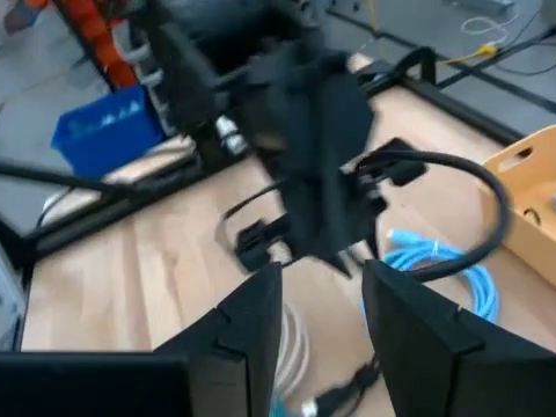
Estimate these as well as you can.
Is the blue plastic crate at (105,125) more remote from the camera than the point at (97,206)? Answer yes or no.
yes
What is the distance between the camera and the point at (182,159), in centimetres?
That's 70.4 centimetres.
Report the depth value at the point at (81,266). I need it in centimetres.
That's 60.1 centimetres.
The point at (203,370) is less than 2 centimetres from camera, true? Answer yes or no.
no
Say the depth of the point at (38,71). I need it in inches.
The camera is 183.1 inches from the point at (38,71).
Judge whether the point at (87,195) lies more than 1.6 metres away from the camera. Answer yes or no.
no
